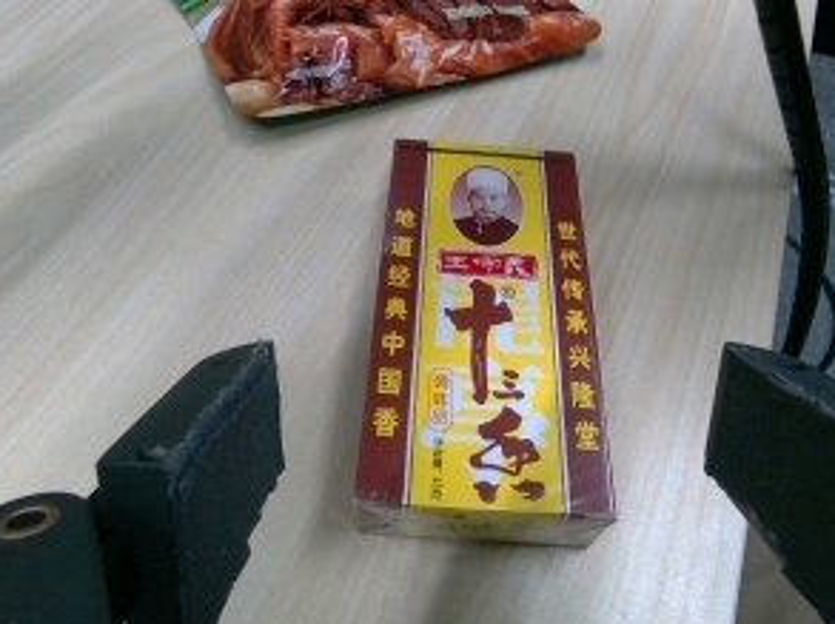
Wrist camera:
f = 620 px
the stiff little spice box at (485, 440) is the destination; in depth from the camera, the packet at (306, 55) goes closer
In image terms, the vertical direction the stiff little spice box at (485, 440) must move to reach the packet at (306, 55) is up.
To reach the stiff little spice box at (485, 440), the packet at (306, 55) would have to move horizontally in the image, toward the right.
